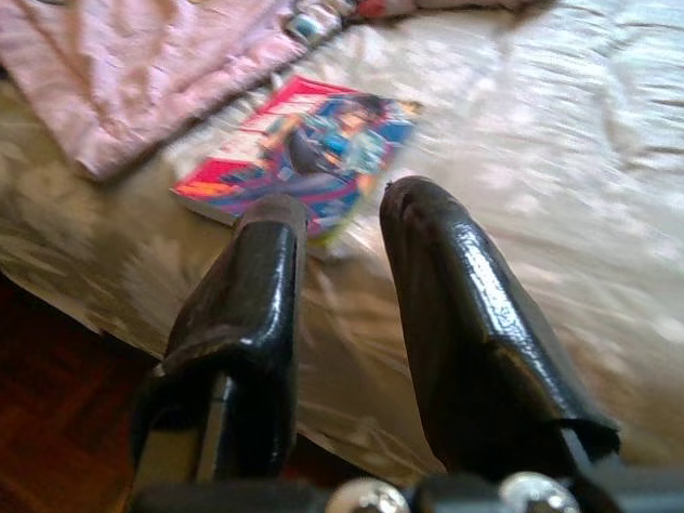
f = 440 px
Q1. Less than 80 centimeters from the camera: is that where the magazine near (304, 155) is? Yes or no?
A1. yes

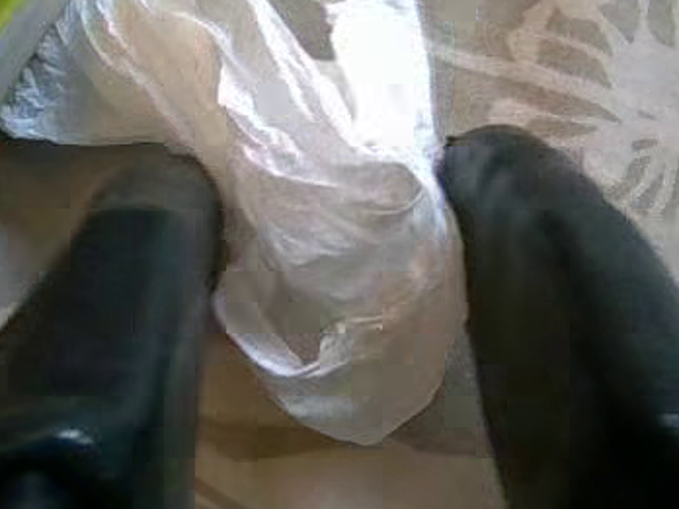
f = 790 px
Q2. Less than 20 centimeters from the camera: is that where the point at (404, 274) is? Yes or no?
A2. yes

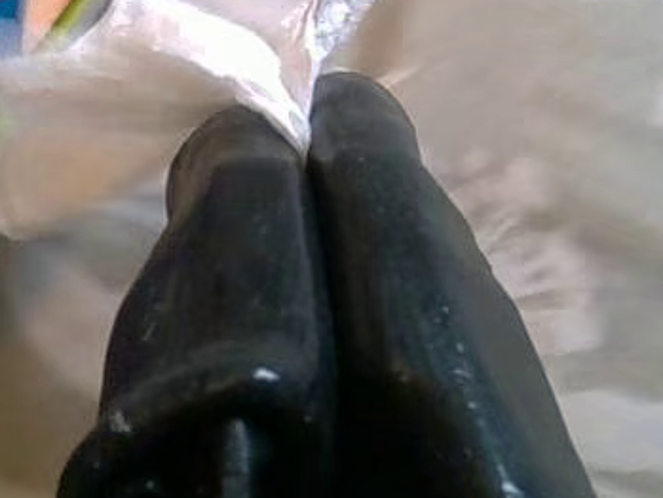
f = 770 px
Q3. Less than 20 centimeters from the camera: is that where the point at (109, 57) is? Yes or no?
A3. yes

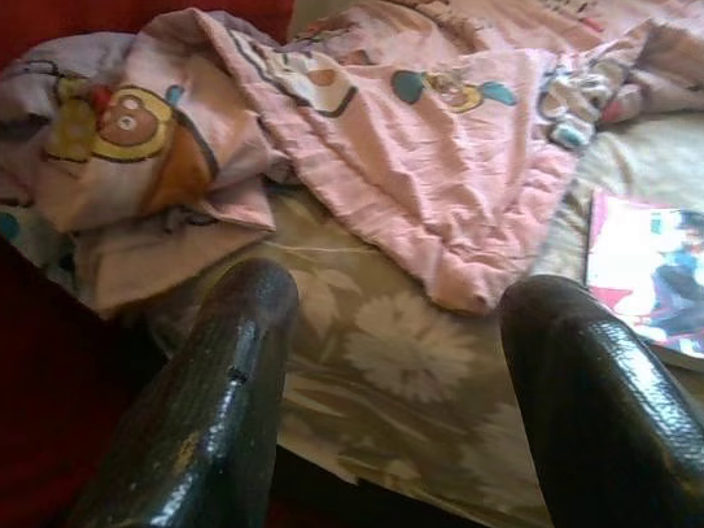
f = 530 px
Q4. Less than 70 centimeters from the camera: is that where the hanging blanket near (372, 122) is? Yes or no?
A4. yes

